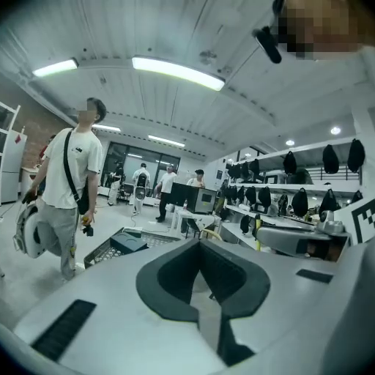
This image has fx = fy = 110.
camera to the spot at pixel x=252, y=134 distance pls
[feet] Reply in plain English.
The spot at pixel x=252, y=134 is at a depth of 7.9 feet.
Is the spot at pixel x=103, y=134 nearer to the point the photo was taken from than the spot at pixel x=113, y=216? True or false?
false
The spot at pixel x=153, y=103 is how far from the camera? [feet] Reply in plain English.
In camera coordinates, the spot at pixel x=153, y=103 has a depth of 7.0 feet.
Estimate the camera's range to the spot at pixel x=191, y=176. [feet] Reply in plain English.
The camera sees the spot at pixel x=191, y=176 at a depth of 15.9 feet.
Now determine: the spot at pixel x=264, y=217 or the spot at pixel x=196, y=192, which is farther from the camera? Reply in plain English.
Ranking the spot at pixel x=264, y=217 and the spot at pixel x=196, y=192 by depth, the farther comes out as the spot at pixel x=196, y=192.
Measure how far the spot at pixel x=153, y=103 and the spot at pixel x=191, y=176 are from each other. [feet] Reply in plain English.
Measured in 3D, the distance from the spot at pixel x=153, y=103 to the spot at pixel x=191, y=176 is 10.5 feet.
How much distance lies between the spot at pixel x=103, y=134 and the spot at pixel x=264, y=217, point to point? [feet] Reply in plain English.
The estimated distance from the spot at pixel x=264, y=217 to the spot at pixel x=103, y=134 is 21.5 feet.
